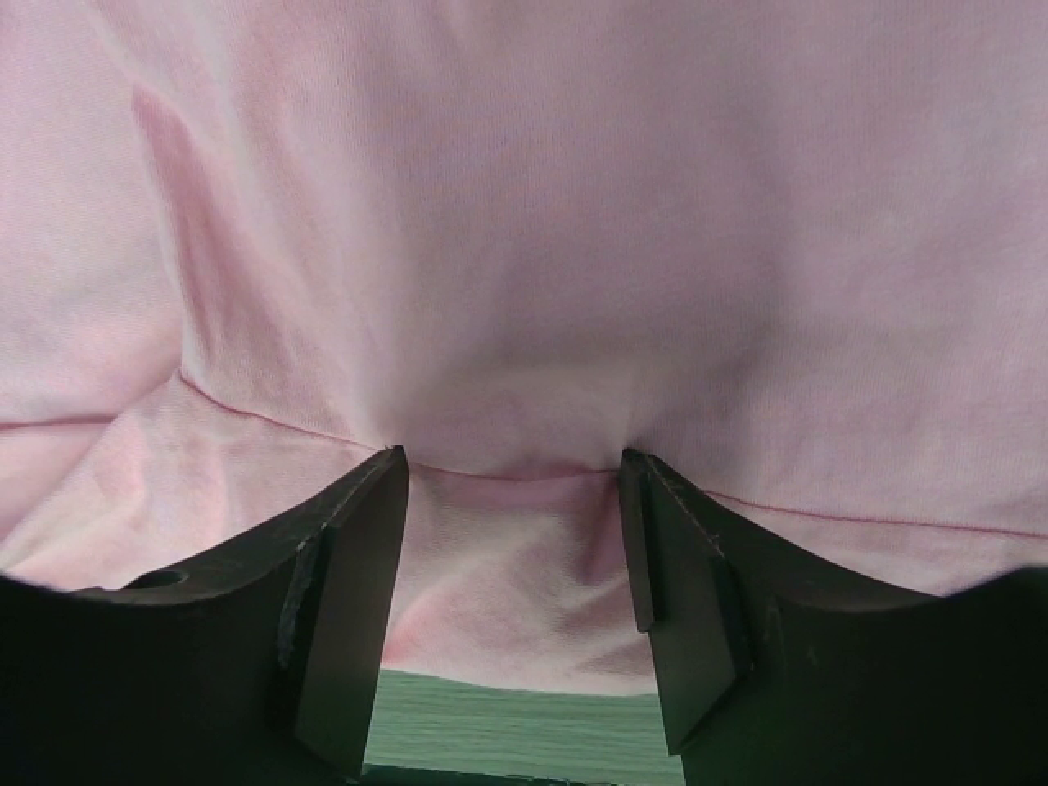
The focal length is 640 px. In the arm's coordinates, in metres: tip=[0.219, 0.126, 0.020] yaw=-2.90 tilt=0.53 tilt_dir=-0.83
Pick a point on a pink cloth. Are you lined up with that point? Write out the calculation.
Pink cloth: pixel (511, 241)
Spot straight below the gripper: (521, 456)
Gap right in the image ~ -0.002 m
Gap up in the image ~ 0.051 m
Image right, in the arm's axes = (cos(yaw), sin(yaw)) = (cos(-2.90), sin(-2.90)) = (-0.971, -0.239)
Image up, in the arm's axes = (-sin(yaw), cos(yaw)) = (0.239, -0.971)
Move = gap right * image right + gap up * image up = -0.002 * (-0.971, -0.239) + 0.051 * (0.239, -0.971) = (0.014, -0.049) m
Goal = tip + move = (0.219, 0.126) + (0.014, -0.049) = (0.233, 0.077) m
Distance to move = sqrt(0.014**2 + (-0.049)**2) = 0.051 m
Lined up (within 0.02 m)? 0.051 >= 0.02, so no
